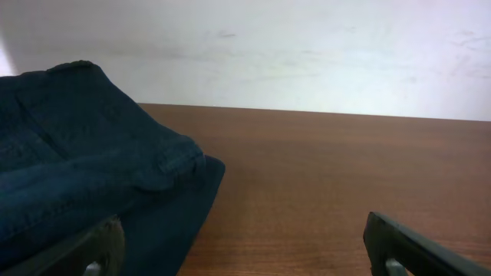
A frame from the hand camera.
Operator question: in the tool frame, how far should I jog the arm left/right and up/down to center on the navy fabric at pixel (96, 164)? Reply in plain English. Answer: It's 4.5 inches to the left and 1.1 inches down.
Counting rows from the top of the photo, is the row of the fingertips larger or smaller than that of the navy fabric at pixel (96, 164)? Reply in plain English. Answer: The row number is larger for the fingertips.
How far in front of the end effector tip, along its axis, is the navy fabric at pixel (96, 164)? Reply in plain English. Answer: About 3.5 inches, forward only.
